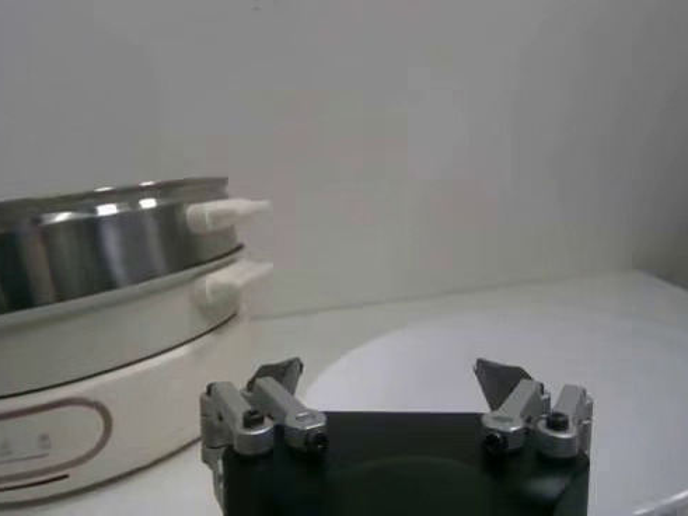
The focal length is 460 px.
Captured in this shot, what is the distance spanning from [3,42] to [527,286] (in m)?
0.89

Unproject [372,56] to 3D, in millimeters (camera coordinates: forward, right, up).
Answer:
(660, 41, 290)

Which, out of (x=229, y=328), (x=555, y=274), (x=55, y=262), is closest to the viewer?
(x=55, y=262)

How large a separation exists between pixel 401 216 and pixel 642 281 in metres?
0.35

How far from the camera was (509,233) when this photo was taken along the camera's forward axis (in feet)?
2.25

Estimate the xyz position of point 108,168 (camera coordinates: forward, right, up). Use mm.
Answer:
(754, -377, 143)

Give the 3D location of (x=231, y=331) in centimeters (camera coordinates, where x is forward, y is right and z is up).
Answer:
(44.2, -10.6, -7.0)

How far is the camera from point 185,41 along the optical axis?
2.272 ft

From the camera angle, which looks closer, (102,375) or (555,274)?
(102,375)

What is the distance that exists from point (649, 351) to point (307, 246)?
1.601ft

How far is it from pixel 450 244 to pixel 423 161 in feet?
0.43

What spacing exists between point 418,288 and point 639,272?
1.068ft

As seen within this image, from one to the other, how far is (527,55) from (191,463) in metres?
0.64

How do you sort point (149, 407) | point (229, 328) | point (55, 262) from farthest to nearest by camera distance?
point (229, 328)
point (149, 407)
point (55, 262)

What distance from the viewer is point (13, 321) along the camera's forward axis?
0.32m

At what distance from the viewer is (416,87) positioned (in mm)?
661

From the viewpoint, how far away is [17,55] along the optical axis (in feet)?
2.41

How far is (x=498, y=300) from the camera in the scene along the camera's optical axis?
0.65 metres

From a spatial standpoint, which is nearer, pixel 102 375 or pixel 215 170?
pixel 102 375

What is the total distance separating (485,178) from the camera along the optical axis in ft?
2.21

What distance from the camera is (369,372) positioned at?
44.9 cm

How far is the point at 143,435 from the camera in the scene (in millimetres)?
368

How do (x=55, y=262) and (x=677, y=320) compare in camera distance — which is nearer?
(x=55, y=262)
